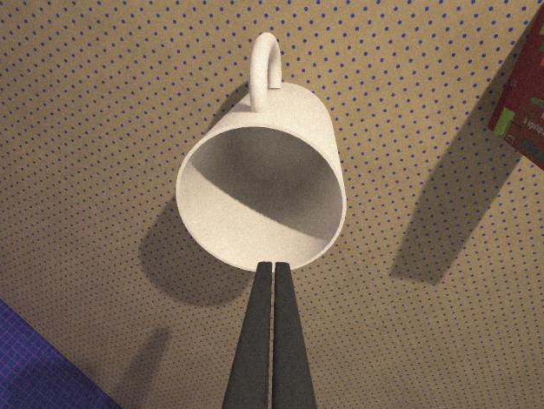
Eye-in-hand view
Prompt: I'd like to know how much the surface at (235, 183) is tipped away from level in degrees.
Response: 88 deg

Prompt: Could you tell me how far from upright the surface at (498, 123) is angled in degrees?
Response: 0 deg

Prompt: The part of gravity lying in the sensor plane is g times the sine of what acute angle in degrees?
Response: 31 deg

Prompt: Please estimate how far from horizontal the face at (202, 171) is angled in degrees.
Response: 88 deg

